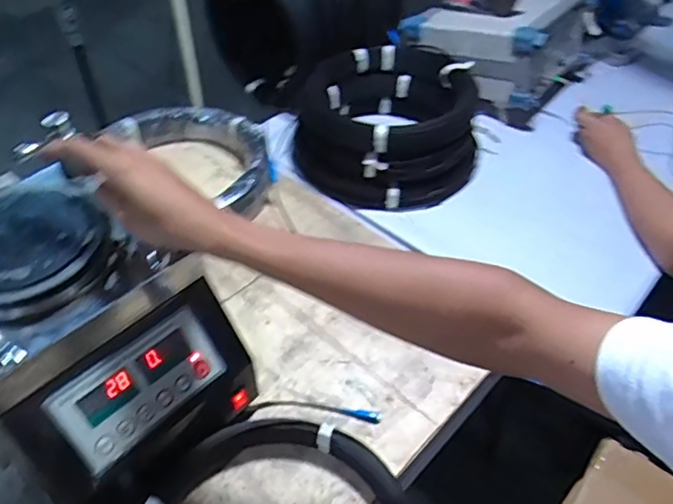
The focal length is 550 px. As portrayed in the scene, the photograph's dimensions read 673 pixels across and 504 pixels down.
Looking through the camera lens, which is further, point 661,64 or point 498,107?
point 661,64

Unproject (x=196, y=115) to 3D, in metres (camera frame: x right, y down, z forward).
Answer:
(-0.252, -0.244, 0.982)

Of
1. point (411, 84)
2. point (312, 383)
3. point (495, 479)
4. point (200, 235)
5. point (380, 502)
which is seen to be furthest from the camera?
point (495, 479)

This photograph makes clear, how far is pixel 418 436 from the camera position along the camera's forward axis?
0.648 metres

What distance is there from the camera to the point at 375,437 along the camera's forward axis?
0.645m

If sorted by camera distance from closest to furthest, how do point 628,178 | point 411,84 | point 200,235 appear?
point 200,235, point 628,178, point 411,84

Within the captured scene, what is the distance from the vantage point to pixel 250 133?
0.955 m

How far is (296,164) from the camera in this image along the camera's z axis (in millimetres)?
1017

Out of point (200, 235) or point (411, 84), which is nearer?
point (200, 235)

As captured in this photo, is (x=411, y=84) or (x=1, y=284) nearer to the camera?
(x=1, y=284)

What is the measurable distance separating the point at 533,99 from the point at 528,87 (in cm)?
5.1

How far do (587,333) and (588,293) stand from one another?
59.9 centimetres

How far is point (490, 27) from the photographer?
1.042 metres

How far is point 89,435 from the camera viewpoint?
0.493 metres

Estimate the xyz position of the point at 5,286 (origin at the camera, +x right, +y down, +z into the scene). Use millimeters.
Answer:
(-276, 29, 451)

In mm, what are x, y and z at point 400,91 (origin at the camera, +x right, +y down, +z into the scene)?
(126, -319, 1098)

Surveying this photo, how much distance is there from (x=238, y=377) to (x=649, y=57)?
4.078ft

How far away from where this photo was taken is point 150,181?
0.448m

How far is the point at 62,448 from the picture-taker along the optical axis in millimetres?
479

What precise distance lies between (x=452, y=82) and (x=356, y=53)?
7.46 inches

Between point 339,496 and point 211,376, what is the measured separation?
19.5cm

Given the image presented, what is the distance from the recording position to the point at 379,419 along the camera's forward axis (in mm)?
655

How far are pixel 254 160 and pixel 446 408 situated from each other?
0.488 metres
